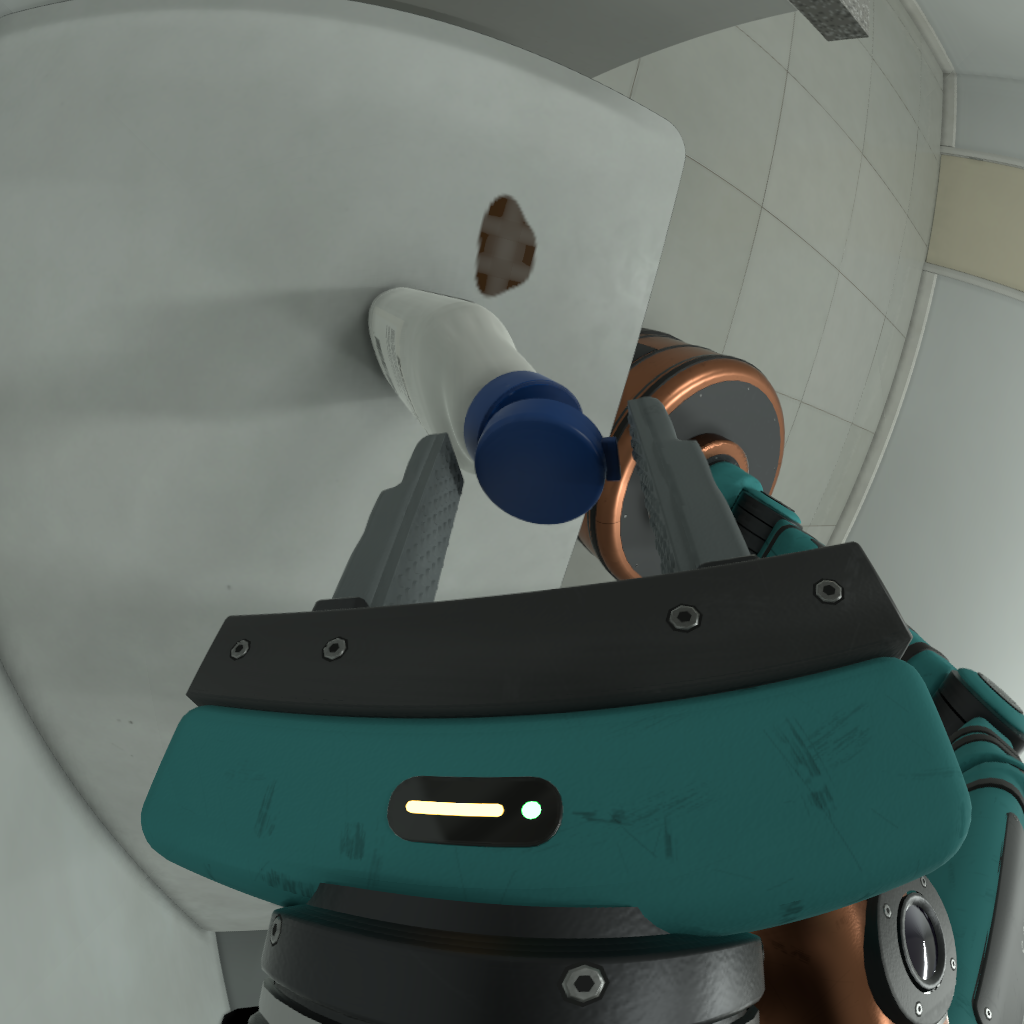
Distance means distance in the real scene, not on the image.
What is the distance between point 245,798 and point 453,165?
35.1 centimetres

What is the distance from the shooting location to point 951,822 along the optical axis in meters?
0.03

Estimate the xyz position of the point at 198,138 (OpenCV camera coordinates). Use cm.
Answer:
(-19.6, -23.3, 18.9)

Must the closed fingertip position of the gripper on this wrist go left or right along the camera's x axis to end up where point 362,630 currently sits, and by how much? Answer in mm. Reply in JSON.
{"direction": "left", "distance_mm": 32}

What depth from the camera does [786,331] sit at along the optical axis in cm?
151.2

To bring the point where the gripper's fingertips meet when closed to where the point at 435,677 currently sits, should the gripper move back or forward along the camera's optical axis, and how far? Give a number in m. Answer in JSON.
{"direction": "back", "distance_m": 0.091}

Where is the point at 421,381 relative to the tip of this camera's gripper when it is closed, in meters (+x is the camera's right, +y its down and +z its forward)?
(-0.046, -0.030, 0.035)

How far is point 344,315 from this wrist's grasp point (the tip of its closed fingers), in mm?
217

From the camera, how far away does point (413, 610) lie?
2.78 inches

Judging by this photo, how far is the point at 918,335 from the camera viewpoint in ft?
6.14

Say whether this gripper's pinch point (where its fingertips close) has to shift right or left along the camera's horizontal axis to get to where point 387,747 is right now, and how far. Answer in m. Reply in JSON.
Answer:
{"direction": "left", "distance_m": 0.024}

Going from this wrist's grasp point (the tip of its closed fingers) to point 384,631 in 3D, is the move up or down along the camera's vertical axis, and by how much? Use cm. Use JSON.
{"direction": "down", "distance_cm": 4.0}

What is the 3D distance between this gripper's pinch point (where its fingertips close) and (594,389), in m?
0.27

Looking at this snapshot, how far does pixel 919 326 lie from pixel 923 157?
1.01 m

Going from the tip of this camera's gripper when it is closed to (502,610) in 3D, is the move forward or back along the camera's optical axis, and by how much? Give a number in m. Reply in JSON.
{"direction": "back", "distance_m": 0.084}

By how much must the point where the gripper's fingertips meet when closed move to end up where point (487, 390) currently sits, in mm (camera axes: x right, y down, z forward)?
(-17, -17, 2)

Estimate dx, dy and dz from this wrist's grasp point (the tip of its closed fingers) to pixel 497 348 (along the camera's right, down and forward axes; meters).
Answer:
(-0.015, -0.038, 0.019)

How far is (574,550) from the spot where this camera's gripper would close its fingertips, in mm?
1436

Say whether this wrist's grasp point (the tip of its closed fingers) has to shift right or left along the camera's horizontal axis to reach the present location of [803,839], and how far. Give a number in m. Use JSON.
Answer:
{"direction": "right", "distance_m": 0.018}

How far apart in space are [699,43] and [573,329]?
4.638 feet
